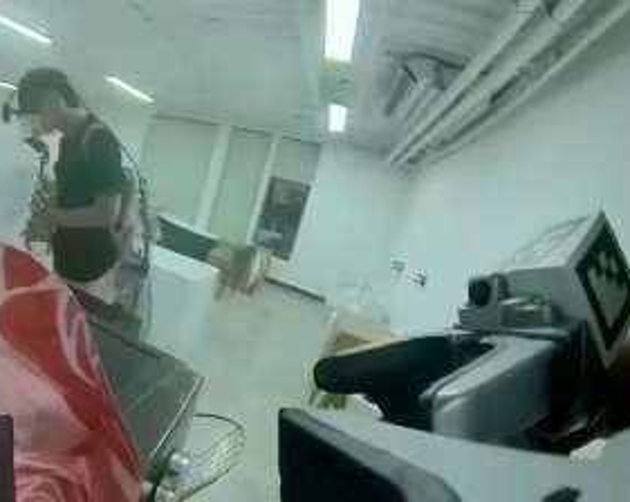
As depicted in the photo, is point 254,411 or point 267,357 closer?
point 254,411

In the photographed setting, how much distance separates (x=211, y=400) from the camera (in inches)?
82.62

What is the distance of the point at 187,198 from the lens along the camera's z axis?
4357 mm

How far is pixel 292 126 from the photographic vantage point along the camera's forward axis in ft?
14.788

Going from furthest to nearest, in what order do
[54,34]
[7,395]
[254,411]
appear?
[54,34], [254,411], [7,395]

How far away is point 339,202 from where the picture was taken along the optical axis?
4802mm

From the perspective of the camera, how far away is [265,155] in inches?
178.93

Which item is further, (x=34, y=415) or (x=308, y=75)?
(x=308, y=75)

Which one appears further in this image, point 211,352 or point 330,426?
point 211,352

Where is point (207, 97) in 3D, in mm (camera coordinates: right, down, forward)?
(-1265, -2046, 4122)

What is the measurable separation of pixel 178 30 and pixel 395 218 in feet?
11.593

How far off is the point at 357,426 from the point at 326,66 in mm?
3430

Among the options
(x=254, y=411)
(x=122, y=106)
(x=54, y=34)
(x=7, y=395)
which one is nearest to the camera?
(x=7, y=395)

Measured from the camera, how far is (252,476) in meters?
1.595

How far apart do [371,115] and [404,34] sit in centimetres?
159.3

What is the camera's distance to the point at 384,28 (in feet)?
7.957

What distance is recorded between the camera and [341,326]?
2775 mm

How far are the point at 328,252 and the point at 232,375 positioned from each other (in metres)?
2.574

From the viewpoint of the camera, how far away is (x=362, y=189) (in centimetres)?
484.5

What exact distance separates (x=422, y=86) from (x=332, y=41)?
1.016 meters

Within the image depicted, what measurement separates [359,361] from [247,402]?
90.63 inches

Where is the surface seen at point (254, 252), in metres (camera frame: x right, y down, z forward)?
(-0.773, 0.015, 4.510)

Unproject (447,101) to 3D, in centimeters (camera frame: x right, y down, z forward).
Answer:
(109.0, -112.0, 274.7)
